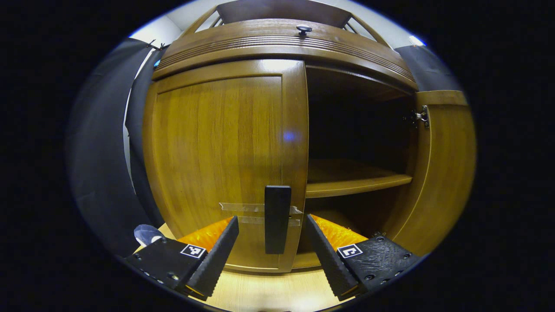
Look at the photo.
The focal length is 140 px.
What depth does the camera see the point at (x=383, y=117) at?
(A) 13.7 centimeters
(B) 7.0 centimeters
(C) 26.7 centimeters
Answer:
(C) 26.7 centimeters
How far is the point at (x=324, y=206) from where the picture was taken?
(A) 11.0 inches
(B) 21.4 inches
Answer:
(B) 21.4 inches
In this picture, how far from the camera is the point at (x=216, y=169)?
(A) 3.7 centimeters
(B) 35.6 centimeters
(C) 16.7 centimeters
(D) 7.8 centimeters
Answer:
(C) 16.7 centimeters
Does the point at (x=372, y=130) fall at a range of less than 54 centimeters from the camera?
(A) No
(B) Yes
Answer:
(B) Yes
